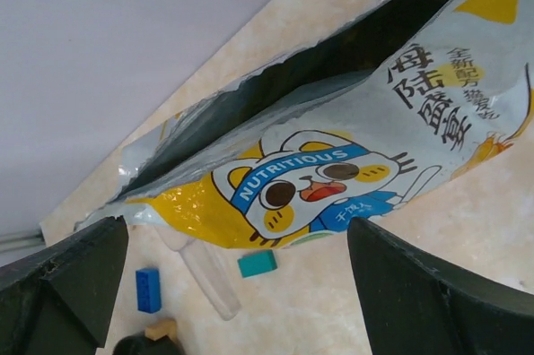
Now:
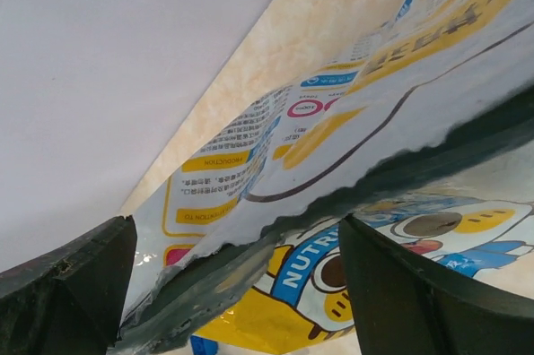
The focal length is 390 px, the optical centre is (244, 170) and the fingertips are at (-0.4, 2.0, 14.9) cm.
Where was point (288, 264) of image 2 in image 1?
[245, 182]
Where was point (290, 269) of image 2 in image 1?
[246, 185]
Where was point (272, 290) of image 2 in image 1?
[231, 199]
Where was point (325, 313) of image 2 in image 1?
[263, 223]
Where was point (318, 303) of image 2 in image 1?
[260, 215]
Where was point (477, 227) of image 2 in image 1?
[368, 179]
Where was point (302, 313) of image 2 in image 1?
[249, 220]
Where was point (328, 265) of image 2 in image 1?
[272, 188]
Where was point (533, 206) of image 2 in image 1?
[399, 166]
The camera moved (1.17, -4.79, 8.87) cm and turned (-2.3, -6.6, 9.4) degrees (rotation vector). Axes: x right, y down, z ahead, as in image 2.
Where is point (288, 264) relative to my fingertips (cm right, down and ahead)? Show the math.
In image 1: (245, 182)
Lens distortion: small
With the camera's turn undone = (245, 182) rotated by (2.3, 6.6, -9.4) degrees = (291, 162)
Shift in y = 162 − 264 = -102 px
Pixels from centre = 162 − 170 = -8 px
Depth = (focal length × move down − pixels from centre × move ahead) / shift = (390 × (-4.79) − (-8) × 8.87) / (-102) = (-1868.1 − (-70.96)) / (-102) = -1797.14 / (-102) = 17.6 cm
Right of the camera = (x − centre x) × depth / focal length = (288 − 244) × 17.6 / 390 = 2.0 cm
Down from the camera = (y − centre y) × depth / focal length = (264 − 170) × 17.6 / 390 = 4.2 cm
Offset = (right, down, depth) − fingertips = (2.0, 4.2, 17.6) − (-0.4, 2.0, 14.9) = (2.4, 2.2, 2.7) cm
Is that point where the fingertips would close? no
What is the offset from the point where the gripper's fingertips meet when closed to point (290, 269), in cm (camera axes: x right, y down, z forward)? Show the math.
In image 1: (246, 185)
Lens distortion: small
With the camera's turn undone = (246, 185) rotated by (2.3, 6.6, -9.4) degrees = (292, 165)
Shift in y = 165 − 269 = -104 px
Pixels from centre = 165 − 170 = -5 px
Depth = (focal length × move down − pixels from centre × move ahead) / shift = (390 × (-4.79) − (-5) × 8.87) / (-104) = (-1868.1 − (-44.35)) / (-104) = -1823.75 / (-104) = 17.5 cm
Right of the camera = (x − centre x) × depth / focal length = (290 − 244) × 17.5 / 390 = 2.1 cm
Down from the camera = (y − centre y) × depth / focal length = (269 − 170) × 17.5 / 390 = 4.4 cm
Offset = (right, down, depth) − fingertips = (2.1, 4.4, 17.5) − (-0.4, 2.0, 14.9) = (2.5, 2.4, 2.6) cm
Is that point where the fingertips would close? no
